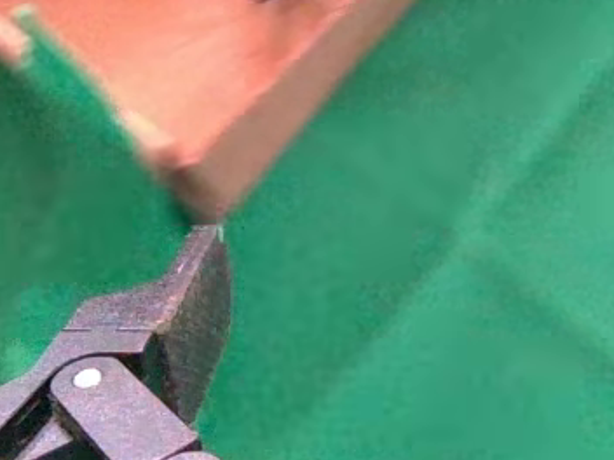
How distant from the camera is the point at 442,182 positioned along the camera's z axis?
25.8 centimetres

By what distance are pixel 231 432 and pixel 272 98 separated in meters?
0.106

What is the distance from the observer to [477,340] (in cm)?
24.1

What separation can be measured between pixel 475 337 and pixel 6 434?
16.4 cm

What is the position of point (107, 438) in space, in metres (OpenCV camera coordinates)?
(-0.024, 0.026, 0.100)

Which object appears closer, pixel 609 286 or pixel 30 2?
pixel 609 286

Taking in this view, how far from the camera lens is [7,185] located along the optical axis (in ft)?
0.939

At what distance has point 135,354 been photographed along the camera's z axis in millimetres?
119

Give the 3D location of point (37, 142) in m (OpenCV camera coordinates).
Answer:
(-0.095, -0.032, 0.289)

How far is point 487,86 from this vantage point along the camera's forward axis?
26.4cm

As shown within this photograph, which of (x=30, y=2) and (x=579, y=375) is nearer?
(x=579, y=375)

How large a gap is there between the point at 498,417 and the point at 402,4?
0.148 meters

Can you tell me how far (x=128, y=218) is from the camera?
266mm

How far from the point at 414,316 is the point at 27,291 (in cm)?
13.1

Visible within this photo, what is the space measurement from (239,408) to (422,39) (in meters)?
0.144

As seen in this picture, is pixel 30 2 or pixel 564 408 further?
pixel 30 2

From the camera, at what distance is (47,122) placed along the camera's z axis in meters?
0.291

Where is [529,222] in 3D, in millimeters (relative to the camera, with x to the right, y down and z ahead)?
(75, -3, 247)

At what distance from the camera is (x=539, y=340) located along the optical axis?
23.7 centimetres

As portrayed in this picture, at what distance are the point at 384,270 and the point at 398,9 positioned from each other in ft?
0.317

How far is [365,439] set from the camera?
0.784ft
